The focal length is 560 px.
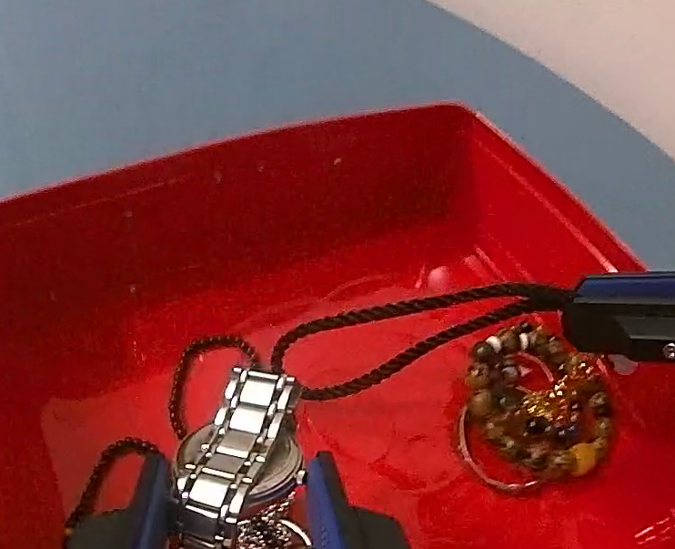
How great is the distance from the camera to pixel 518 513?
197mm

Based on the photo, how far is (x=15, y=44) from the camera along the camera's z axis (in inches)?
16.36

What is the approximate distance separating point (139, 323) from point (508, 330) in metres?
0.16

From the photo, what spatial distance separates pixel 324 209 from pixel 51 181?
15.7 cm

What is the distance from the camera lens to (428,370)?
0.781 ft

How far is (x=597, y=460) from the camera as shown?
212 mm

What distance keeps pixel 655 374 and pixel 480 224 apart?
12.2cm

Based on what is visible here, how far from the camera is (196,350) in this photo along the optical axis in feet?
0.73

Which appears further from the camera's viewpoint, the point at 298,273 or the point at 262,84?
the point at 262,84

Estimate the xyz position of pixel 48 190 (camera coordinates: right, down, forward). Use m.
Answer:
(-0.104, -0.033, 0.182)

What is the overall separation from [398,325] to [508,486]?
0.09 metres

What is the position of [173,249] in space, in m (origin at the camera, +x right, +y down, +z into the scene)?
(-0.070, -0.011, 0.233)

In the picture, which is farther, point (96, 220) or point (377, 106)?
point (377, 106)

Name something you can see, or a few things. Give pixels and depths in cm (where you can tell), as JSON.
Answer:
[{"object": "red tray", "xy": [147, 216], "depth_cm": 21.5}, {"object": "silver metal watch", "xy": [238, 443], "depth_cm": 11.6}, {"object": "black bead chain", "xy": [184, 361]}, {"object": "black cord necklace", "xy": [371, 317]}, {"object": "brown beaded bracelet", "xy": [538, 416]}]

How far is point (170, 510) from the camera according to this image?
0.10 m

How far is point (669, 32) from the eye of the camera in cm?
47.2

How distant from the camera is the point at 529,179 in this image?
25.1 centimetres

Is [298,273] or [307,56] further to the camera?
[307,56]
